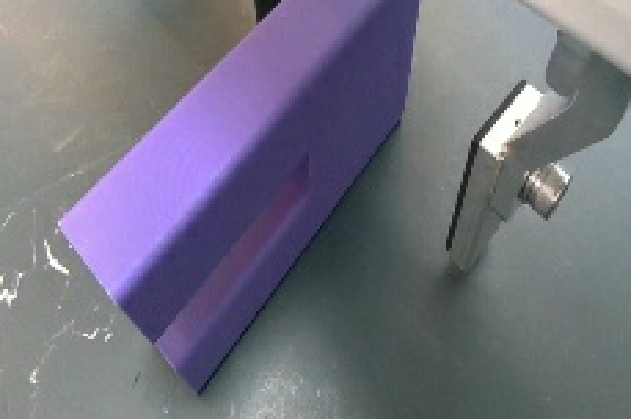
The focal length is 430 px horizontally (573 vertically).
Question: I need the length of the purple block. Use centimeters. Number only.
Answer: 9.8

